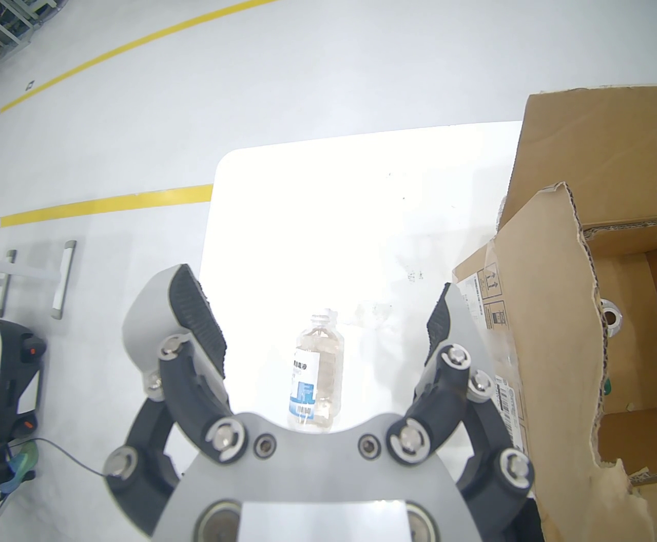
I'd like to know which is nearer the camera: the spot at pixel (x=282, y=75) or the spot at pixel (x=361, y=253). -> spot at pixel (x=361, y=253)
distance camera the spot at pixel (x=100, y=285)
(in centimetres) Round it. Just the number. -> 133
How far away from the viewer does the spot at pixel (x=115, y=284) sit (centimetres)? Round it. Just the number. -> 131
